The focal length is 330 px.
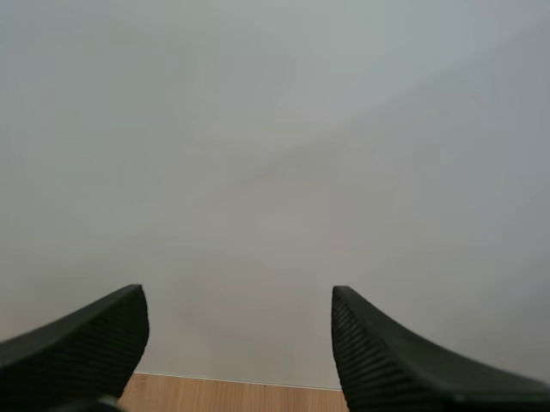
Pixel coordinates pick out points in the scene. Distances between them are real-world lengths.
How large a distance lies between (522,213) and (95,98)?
32.4 centimetres

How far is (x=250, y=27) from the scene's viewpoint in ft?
0.627

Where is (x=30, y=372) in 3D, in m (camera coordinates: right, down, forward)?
(-0.047, 0.031, 0.063)

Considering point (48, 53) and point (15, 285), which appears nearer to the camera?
point (48, 53)

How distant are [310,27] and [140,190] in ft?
0.553

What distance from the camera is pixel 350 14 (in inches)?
7.33

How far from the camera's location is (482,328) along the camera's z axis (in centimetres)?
35.4

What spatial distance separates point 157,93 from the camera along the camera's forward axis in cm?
21.4

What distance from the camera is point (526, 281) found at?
12.06 inches

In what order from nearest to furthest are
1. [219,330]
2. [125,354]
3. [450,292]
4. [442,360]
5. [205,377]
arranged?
[442,360]
[125,354]
[450,292]
[219,330]
[205,377]

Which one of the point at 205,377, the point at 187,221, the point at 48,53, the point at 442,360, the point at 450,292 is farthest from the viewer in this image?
the point at 205,377

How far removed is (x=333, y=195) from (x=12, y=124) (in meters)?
0.232

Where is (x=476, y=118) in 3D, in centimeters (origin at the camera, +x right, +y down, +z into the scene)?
(13.1, -6.0, 21.7)

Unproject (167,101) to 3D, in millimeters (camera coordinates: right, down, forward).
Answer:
(-72, -71, 217)

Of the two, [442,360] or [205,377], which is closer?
[442,360]

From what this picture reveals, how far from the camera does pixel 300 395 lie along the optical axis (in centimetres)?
43.4

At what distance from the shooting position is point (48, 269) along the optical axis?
0.316 meters

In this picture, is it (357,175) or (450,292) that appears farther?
(450,292)

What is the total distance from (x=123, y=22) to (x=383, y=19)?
5.89 inches

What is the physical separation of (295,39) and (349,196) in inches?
4.64

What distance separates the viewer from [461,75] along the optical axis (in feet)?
0.662

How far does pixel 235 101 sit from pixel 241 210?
0.286 feet

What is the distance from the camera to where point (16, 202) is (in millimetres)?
268
